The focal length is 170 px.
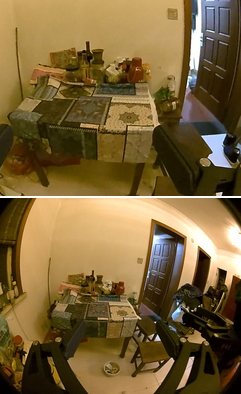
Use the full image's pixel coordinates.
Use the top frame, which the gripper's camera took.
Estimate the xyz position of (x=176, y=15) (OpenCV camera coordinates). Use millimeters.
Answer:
(472, -613, 1133)

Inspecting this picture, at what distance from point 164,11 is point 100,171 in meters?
1.36

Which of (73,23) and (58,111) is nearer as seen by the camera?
(58,111)

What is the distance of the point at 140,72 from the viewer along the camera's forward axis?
3.294ft

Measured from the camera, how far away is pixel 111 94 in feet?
3.26

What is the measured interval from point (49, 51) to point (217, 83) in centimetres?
199.9

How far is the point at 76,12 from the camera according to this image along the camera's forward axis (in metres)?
1.15

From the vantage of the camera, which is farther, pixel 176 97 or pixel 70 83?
pixel 176 97

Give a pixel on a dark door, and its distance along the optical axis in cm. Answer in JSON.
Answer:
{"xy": [218, 36], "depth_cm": 170.9}

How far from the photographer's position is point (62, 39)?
4.128ft

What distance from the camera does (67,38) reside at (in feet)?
4.12

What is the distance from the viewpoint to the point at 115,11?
1.14 metres

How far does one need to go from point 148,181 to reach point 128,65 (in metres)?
0.91

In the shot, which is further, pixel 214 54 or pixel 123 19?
pixel 214 54

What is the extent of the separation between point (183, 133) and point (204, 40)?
156.9 cm

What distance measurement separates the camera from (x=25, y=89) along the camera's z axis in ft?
4.84

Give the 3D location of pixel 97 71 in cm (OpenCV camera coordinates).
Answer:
(-15.0, -17.4, 108.3)

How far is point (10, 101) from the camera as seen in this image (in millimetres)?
1268
